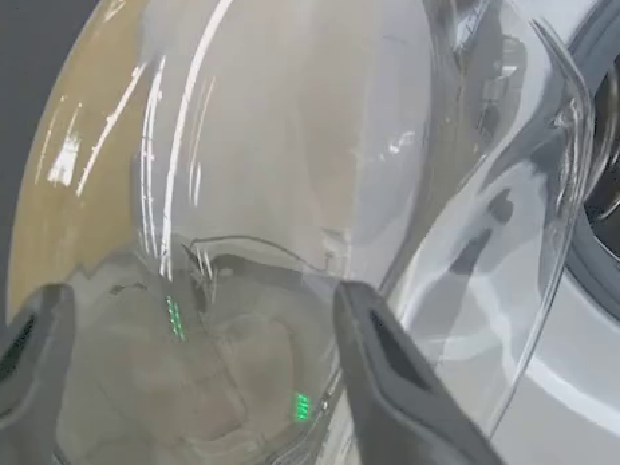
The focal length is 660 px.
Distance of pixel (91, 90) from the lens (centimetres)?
~20.4 centimetres

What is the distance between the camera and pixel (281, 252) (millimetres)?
~222 millimetres

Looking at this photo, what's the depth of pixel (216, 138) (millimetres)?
~212 millimetres

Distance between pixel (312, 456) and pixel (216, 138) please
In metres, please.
~0.116 metres

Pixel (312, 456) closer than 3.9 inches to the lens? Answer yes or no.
no

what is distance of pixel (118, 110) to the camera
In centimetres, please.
~20.7 centimetres

